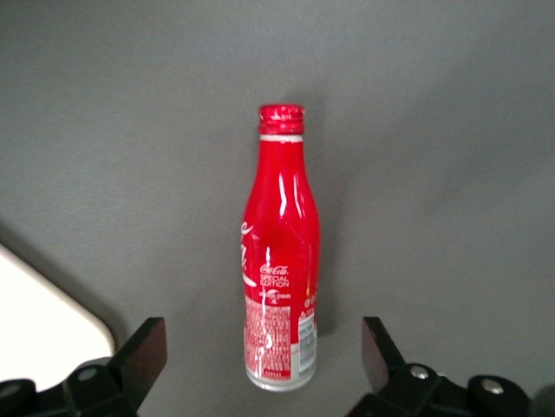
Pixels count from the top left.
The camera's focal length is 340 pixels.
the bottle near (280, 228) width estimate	45 mm.
